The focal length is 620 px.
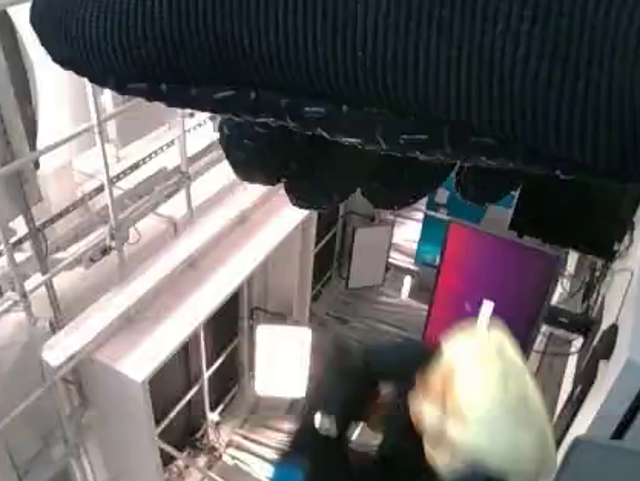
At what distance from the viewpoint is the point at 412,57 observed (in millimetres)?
78

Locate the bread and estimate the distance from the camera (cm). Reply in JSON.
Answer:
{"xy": [485, 406], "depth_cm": 23.0}

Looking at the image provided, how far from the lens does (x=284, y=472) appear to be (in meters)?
0.254

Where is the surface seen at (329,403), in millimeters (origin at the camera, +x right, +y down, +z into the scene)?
(4, 70, 262)

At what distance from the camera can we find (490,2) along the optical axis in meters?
0.075

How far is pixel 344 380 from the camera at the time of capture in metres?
0.265

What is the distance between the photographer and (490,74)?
0.077 metres

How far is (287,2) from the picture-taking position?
0.079 metres

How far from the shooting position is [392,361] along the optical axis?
10.44 inches

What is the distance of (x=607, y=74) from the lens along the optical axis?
0.073 m

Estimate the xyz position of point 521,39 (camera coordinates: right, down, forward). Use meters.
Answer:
(0.024, -0.024, 0.074)
